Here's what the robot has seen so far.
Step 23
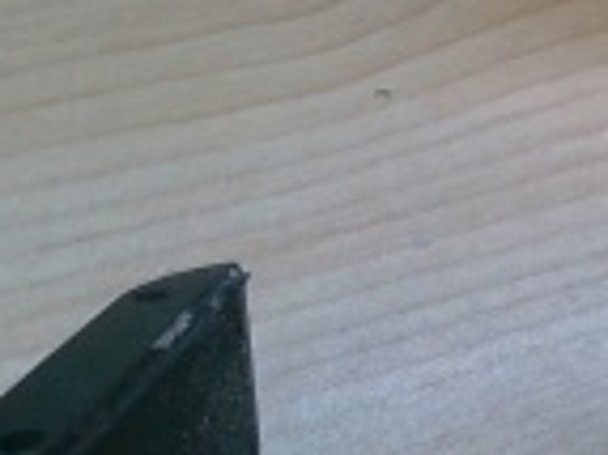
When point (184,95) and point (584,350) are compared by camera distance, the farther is point (184,95).
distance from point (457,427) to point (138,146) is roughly 7.2 centimetres
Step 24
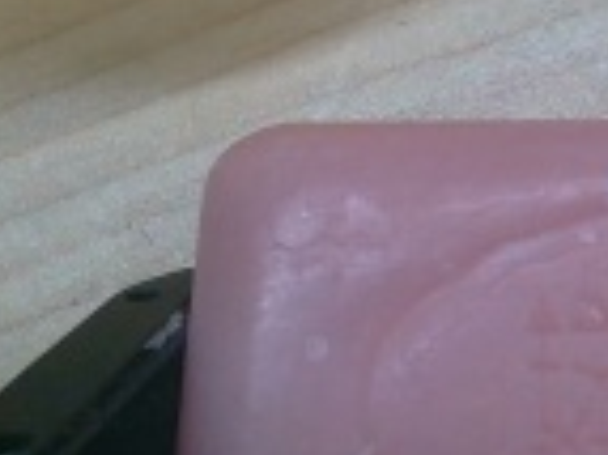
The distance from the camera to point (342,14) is 11.8 centimetres.
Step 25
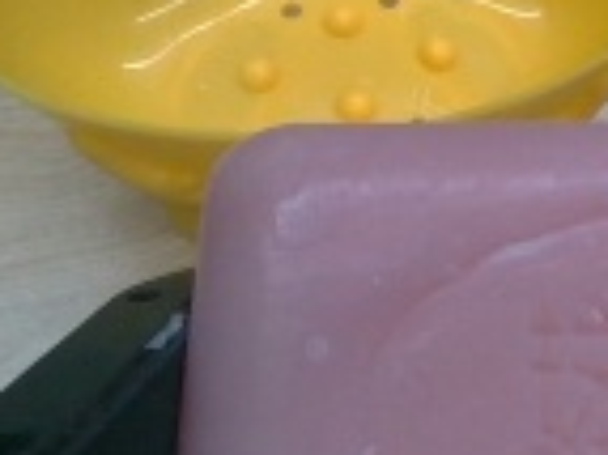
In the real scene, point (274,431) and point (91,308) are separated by 13.5 centimetres, point to point.
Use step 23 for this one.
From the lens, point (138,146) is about 16.2 centimetres away.
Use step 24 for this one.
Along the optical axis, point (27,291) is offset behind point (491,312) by 4.5 centimetres.
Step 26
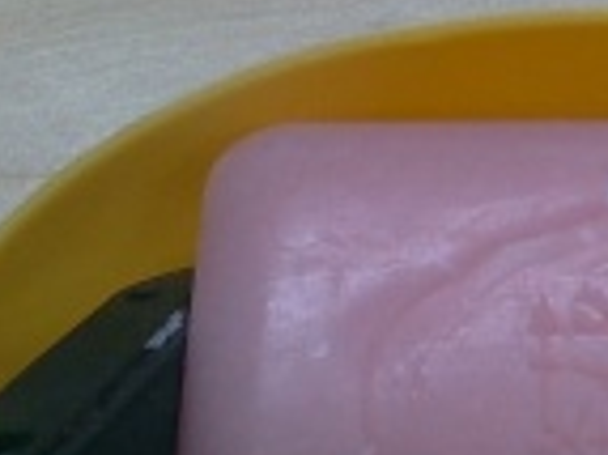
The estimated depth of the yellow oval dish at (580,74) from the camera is 7.6 centimetres.
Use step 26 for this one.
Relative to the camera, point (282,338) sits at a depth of 7.5 centimetres.
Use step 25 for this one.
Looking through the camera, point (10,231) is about 21.4 centimetres away.
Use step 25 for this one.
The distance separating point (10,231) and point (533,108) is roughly 11.8 centimetres.
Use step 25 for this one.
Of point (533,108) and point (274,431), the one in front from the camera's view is point (274,431).
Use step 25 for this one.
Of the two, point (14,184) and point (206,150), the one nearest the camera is point (206,150).
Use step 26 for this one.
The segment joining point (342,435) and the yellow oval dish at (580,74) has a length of 3.6 centimetres.
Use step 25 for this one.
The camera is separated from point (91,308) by 20.4 centimetres.
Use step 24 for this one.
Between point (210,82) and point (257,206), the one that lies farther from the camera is point (210,82).
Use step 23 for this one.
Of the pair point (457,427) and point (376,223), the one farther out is point (376,223).
